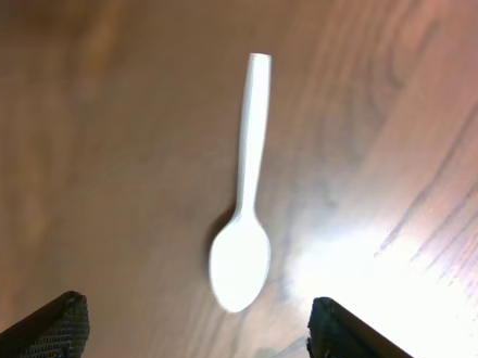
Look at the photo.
Query: Left or right of the claw is the spoon seen at column 239, row 253?
Result: Right
Query: Moving forward 30cm along where it's aimed, does the hand stay short of the spoon seen at column 239, row 253? Answer yes or no.
Result: No
